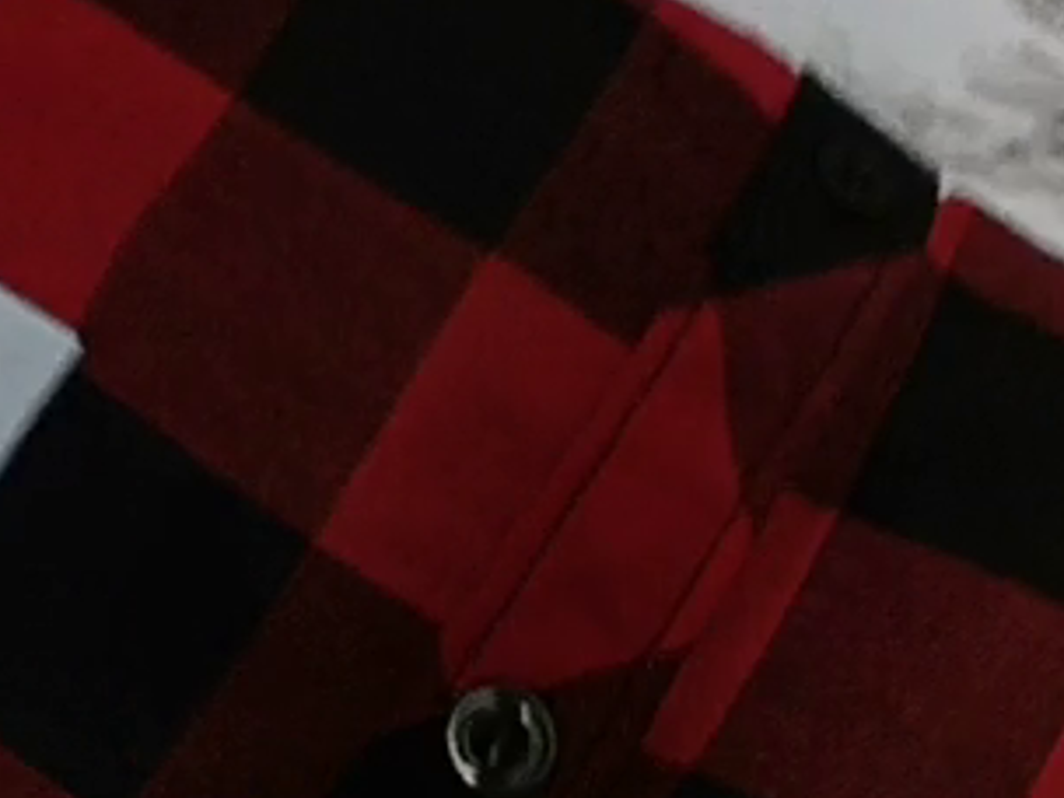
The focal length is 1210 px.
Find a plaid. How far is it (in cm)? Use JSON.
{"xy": [502, 334], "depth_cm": 13.9}
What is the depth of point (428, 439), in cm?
13.6
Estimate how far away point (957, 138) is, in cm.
18.3
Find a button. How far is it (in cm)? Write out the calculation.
Location: (502, 736)
Opposite edges: (449, 743), (554, 743)
Size in the image = 554 - 449 = 105 px
Real size ≈ 1.1 cm
Distance from the camera = focal length * real size / size in the image = 1210 * 1.1 / 105 = 12.7 cm
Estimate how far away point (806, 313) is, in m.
0.14
